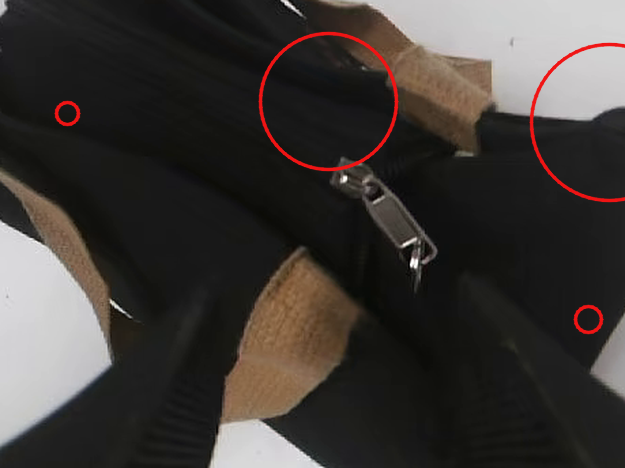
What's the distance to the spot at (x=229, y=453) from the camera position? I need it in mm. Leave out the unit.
345
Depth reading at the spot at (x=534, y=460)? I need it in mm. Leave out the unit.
78
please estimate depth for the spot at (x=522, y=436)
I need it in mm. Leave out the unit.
82
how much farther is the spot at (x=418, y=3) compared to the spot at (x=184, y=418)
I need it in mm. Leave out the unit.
272
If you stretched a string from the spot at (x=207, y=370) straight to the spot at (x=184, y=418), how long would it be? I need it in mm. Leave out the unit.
12
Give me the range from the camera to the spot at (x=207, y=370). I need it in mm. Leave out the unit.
108
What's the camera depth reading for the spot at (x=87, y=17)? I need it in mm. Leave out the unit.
211
